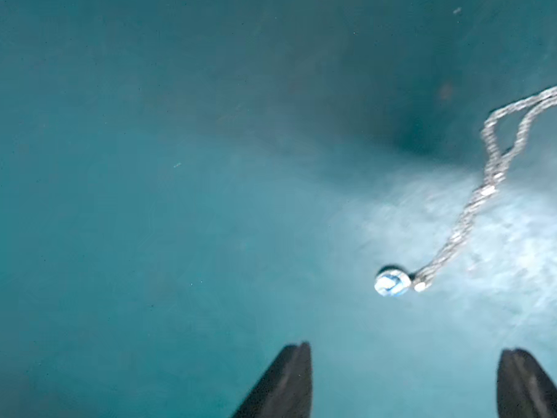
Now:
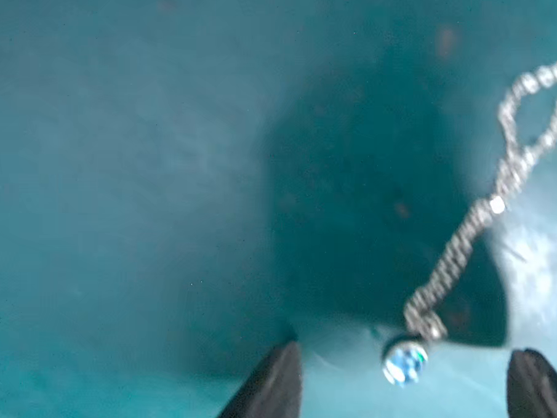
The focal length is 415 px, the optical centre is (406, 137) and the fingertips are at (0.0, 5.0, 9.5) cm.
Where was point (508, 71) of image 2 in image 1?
[486, 108]
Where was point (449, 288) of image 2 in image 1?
[454, 251]
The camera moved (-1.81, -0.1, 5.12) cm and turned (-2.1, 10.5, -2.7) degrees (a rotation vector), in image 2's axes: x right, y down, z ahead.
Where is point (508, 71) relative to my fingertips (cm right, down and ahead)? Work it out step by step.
Match in image 1: (486, 108)
Lens distortion: small
With the camera's turn undone = (486, 108) rotated by (2.1, -10.5, 2.7) degrees = (411, 95)
Shift in x = 411 − 508 = -97 px
Pixels from centre = 411 − 406 = 5 px
Depth = (focal length × move right − pixels from centre × move ahead) / shift = (415 × (-1.81) − 5 × 5.12) / (-97) = (-751.15 − 25.6) / (-97) = -776.75 / (-97) = 8.0 cm
Right of the camera = (x − centre x) × depth / focal length = (508 − 406) × 8.0 / 415 = 2.0 cm
Down from the camera = (y − centre y) × depth / focal length = (71 − 137) × 8.0 / 415 = -1.3 cm
From the fingertips = (right, down, depth) − fingertips = (2.0, -1.3, 8.0) − (0.0, 5.0, 9.5) = (2.0, -6.3, -1.5) cm
If I closed now, would that point be between the fingertips? no
